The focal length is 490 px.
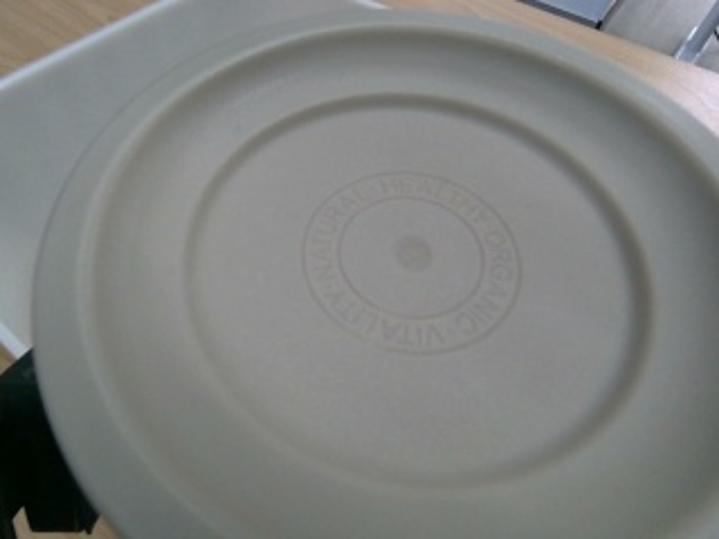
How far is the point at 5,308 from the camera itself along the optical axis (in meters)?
0.134

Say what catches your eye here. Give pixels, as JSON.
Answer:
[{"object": "plate", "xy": [419, 293]}]

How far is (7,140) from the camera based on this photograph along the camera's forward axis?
0.416 ft

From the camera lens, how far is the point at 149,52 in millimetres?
153

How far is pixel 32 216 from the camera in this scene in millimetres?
143

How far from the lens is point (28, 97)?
12.7 centimetres

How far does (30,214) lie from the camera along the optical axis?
142mm

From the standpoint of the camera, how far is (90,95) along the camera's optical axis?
0.466 feet

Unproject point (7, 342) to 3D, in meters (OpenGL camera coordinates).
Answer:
(-0.093, -0.019, -0.123)

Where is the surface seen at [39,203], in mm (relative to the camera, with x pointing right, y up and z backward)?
(-98, 20, -143)

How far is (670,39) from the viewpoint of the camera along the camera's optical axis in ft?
4.614
